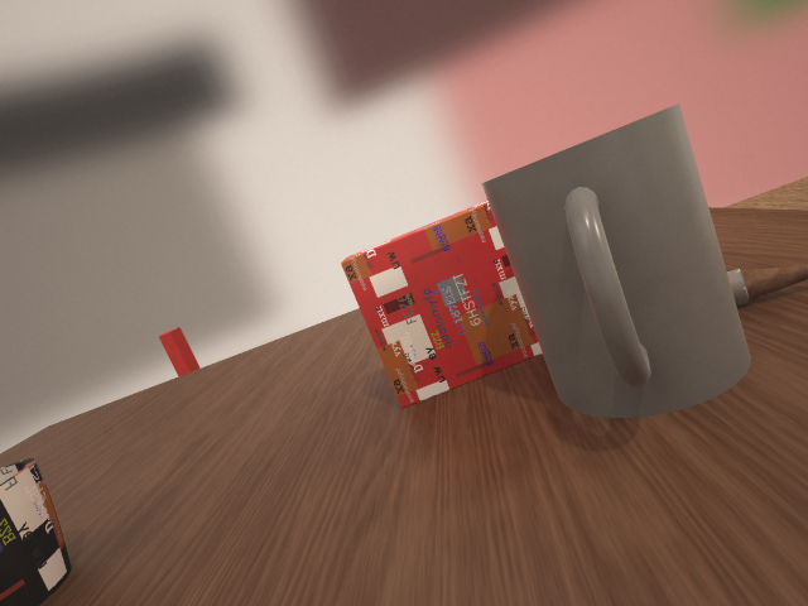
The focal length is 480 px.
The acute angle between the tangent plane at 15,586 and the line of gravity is 11 deg.
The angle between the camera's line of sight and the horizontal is 10 deg.
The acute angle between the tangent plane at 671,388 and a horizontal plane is 90 deg.
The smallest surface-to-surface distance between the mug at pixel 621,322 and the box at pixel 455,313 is 0.026 metres.
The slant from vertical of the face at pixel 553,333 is 0 deg.
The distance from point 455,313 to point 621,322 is 0.142 metres.
